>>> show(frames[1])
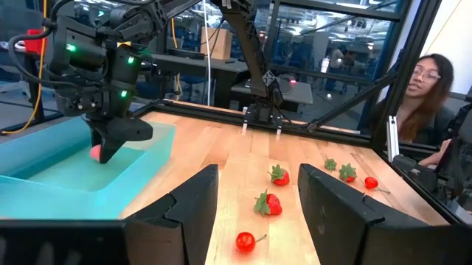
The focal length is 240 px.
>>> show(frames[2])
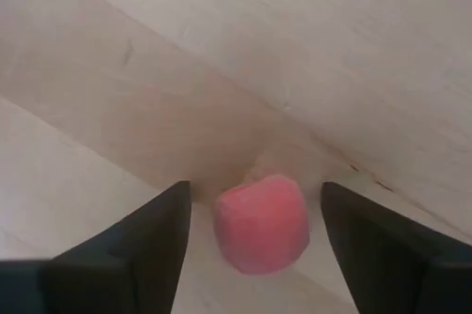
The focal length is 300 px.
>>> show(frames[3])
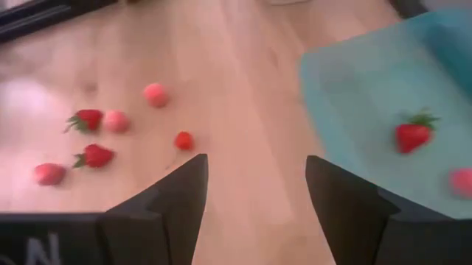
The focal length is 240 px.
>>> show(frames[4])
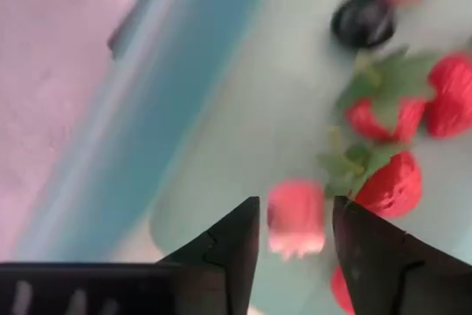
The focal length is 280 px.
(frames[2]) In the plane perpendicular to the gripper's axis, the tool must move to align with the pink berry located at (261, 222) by 0.0 inches to the left and 0.5 inches down.
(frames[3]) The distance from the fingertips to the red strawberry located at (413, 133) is 9.2 inches.
